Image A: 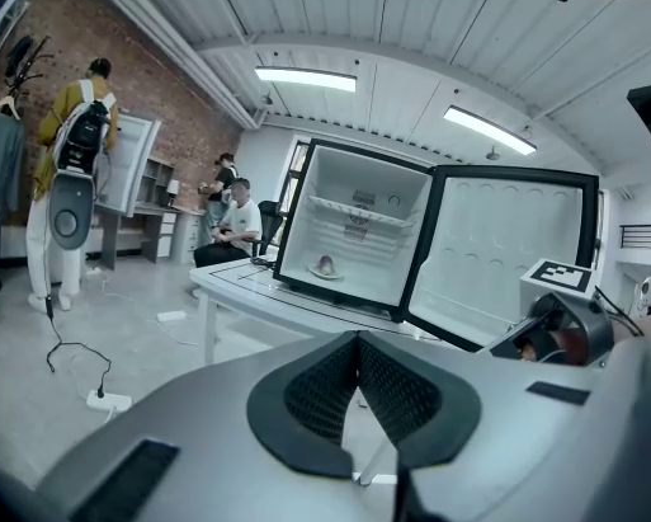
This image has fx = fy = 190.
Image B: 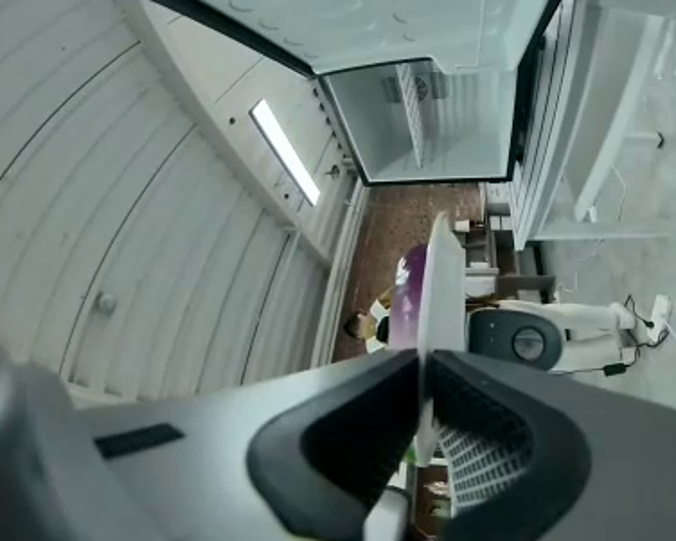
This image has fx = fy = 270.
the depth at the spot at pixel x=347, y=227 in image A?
76 centimetres from the camera.
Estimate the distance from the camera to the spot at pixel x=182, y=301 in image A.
It's 168 centimetres away.
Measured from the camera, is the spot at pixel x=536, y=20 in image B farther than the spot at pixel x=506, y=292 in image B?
Nope.
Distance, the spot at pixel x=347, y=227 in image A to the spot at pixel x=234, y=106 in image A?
It's about 336 centimetres.
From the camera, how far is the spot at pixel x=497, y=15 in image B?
Looks like 23 centimetres.
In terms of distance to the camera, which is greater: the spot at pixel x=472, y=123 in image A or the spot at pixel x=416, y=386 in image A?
The spot at pixel x=472, y=123 in image A is further.
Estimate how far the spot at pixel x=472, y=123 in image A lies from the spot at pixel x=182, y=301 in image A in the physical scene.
About 348 centimetres apart.
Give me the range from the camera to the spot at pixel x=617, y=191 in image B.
97 centimetres, roughly.
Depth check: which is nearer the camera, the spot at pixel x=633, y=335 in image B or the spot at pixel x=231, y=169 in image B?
Going with the spot at pixel x=633, y=335 in image B.
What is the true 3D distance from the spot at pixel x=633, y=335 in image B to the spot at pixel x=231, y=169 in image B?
Straight line: 319 centimetres.
